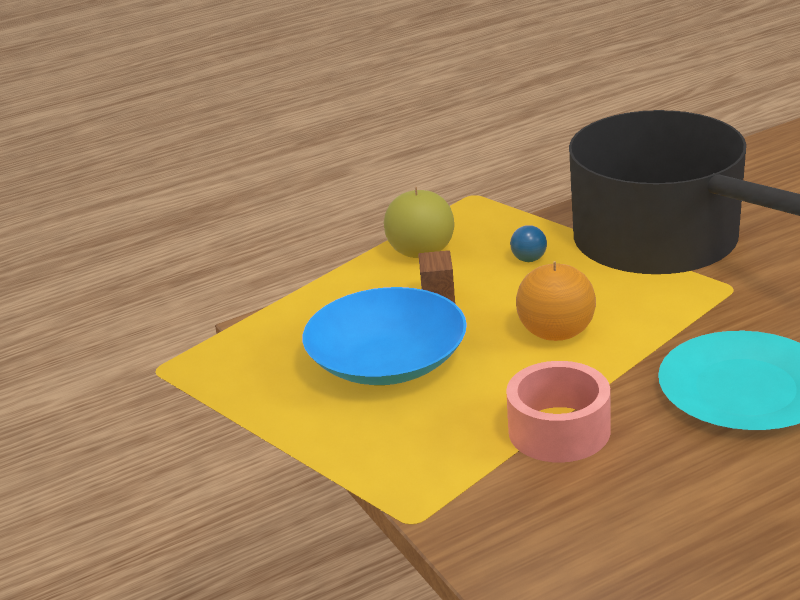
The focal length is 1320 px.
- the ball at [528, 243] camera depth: 5.0 feet
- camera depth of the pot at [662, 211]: 4.8 feet
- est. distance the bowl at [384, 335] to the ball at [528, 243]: 0.7 feet
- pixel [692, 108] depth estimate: 11.1 feet
